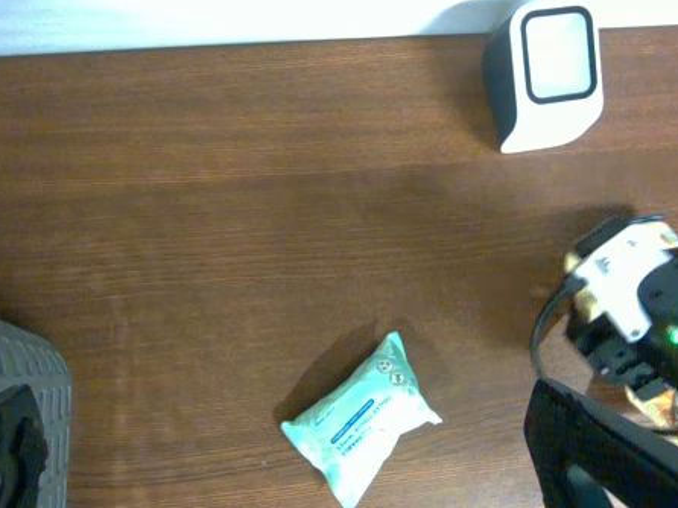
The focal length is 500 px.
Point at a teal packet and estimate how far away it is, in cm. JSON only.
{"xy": [344, 432], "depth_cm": 41.6}
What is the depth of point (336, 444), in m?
0.414
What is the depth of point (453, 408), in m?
0.453
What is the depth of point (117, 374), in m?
0.440
